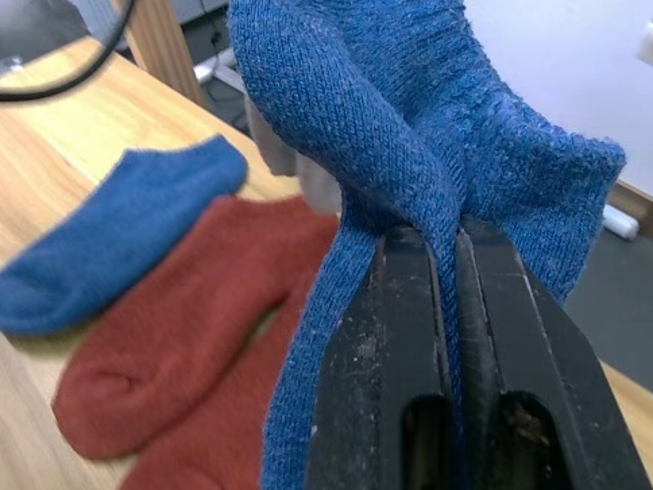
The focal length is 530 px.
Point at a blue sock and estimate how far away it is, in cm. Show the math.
Pixel: (157, 192)
Endpoints: (5, 331), (220, 135)
Apparent size = √((220 - 5)² + (331 - 135)²) = 291 px
Actual size ≈ 17.9 cm
Depth = focal length × actual size / apparent size = 530 × 17.9 / 291 = 32.6 cm
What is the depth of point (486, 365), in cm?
6.4
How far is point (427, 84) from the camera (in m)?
0.122
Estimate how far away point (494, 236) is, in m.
0.089
